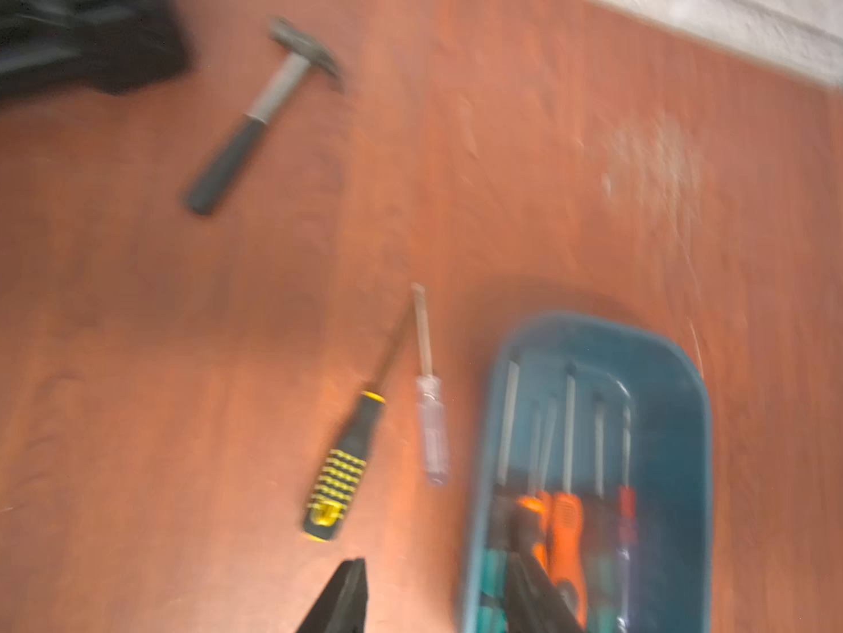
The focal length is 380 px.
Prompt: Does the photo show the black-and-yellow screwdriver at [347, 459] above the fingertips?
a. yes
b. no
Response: a

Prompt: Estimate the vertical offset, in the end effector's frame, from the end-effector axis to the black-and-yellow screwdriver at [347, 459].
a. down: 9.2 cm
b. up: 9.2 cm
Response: a

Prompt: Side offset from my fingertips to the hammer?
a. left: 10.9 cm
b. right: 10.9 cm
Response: a

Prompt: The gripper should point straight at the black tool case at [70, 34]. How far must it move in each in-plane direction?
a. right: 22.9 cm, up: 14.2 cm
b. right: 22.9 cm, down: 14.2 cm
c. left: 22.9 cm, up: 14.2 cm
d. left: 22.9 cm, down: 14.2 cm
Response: c

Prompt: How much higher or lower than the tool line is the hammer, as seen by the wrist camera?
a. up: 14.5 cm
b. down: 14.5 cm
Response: a

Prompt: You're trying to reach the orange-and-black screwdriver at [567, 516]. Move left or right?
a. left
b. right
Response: b

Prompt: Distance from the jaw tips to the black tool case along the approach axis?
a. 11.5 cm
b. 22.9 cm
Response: b

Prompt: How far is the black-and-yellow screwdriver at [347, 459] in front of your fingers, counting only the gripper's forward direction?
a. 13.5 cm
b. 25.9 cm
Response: a

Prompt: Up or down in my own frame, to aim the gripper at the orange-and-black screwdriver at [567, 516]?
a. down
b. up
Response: a

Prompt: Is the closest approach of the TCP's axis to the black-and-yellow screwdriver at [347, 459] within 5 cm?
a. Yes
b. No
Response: b

